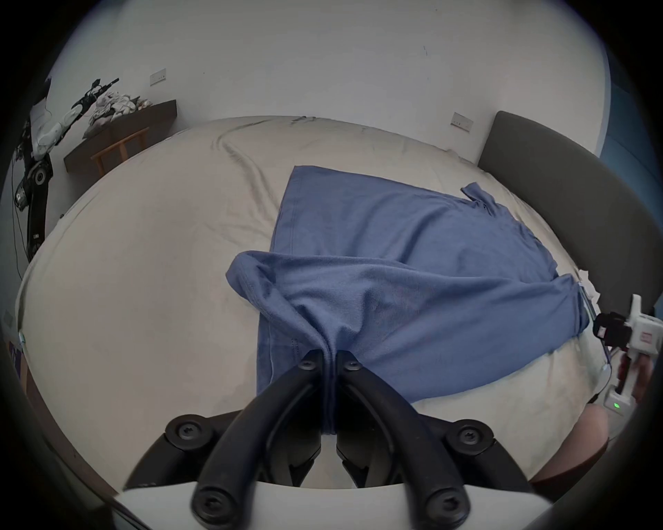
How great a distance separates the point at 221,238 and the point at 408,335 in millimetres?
228

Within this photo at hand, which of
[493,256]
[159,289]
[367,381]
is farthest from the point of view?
[493,256]

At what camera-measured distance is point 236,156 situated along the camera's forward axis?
40.7 cm

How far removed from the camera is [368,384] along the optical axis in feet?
0.23

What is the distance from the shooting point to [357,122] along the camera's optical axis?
1.02 m

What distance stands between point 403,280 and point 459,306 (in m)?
0.07

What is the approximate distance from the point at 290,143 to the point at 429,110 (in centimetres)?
106.3

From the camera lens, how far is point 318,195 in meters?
0.30

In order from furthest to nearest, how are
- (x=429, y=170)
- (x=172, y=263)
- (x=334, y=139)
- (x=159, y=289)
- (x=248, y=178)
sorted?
1. (x=334, y=139)
2. (x=429, y=170)
3. (x=248, y=178)
4. (x=172, y=263)
5. (x=159, y=289)

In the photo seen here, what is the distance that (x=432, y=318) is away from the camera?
16.7 cm

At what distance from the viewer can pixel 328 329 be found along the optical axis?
124 millimetres

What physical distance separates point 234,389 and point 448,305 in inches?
8.22

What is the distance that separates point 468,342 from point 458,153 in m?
1.53

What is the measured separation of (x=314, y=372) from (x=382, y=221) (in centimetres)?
23.8

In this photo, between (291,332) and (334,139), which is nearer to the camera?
(291,332)

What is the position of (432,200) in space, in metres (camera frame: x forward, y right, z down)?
(0.354, 0.205, -0.135)

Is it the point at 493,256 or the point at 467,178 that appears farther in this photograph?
the point at 467,178

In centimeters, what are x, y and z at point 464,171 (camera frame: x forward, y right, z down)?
(71.4, 62.1, -44.4)

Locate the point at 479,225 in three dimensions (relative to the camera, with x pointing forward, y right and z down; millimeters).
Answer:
(323, 301, -82)

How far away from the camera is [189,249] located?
0.633 ft

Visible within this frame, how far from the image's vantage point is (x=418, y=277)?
18.0 centimetres

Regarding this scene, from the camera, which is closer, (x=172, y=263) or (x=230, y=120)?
(x=172, y=263)

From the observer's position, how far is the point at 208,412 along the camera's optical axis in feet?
0.32
